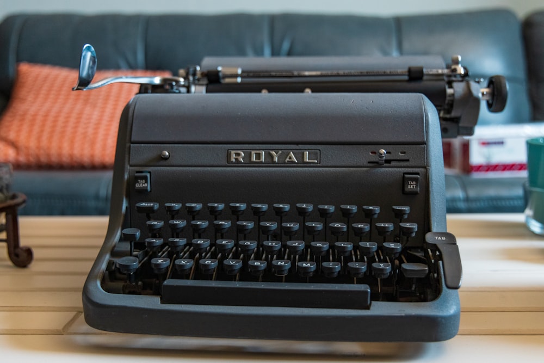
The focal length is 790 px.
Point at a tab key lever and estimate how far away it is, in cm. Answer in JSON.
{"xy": [447, 256], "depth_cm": 59.4}
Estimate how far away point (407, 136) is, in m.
0.68
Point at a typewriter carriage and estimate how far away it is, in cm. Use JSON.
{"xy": [327, 80], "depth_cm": 83.3}
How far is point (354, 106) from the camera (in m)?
0.69
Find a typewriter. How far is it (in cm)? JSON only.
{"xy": [283, 202], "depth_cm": 69.4}
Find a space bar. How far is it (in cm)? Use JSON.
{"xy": [266, 293], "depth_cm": 59.4}
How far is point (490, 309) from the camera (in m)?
0.64
